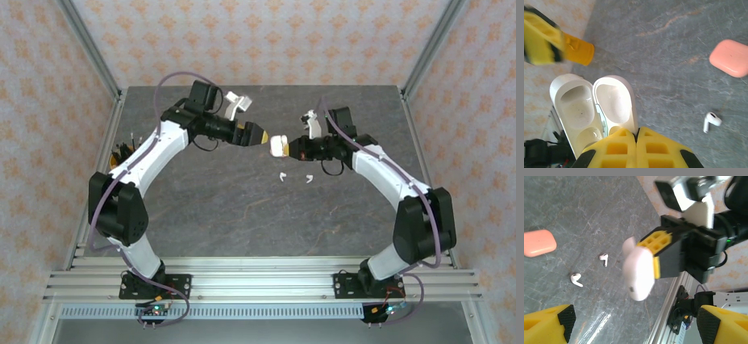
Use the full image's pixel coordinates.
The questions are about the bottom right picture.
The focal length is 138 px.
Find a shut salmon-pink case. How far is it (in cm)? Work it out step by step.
Position in the image: (538, 242)
Edge pixels: (537, 230), (541, 254)
Size in the image = √((541 − 537)² + (254 − 230)²) = 24 px
Actual size ≈ 4.6 cm
Distance from the camera = focal length × actual size / size in the image = 138 × 4.6 / 24 = 26.4 cm
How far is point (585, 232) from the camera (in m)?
0.346
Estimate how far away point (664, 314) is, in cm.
47.9
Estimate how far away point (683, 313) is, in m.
0.513
